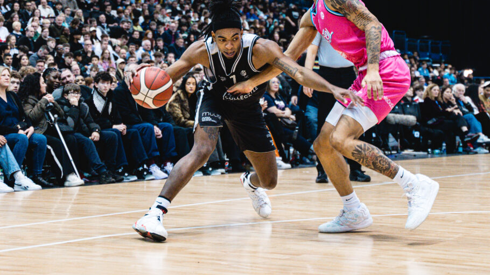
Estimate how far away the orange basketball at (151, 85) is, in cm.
436.3
